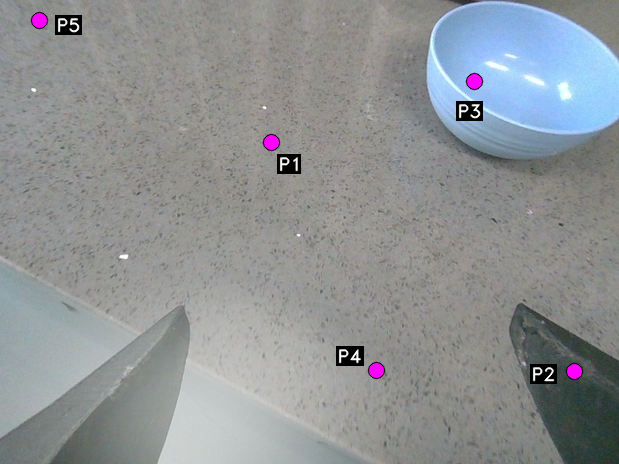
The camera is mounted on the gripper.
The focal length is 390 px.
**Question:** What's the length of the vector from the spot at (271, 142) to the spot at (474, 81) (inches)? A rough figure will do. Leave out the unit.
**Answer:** 7

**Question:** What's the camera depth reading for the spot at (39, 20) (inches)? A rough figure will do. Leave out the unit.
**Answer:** 13

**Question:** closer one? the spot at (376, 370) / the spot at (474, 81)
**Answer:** spot at (376, 370)

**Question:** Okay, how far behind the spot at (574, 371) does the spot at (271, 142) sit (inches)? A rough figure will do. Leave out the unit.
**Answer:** 8

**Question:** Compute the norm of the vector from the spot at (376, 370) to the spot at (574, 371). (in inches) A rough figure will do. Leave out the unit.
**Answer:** 5

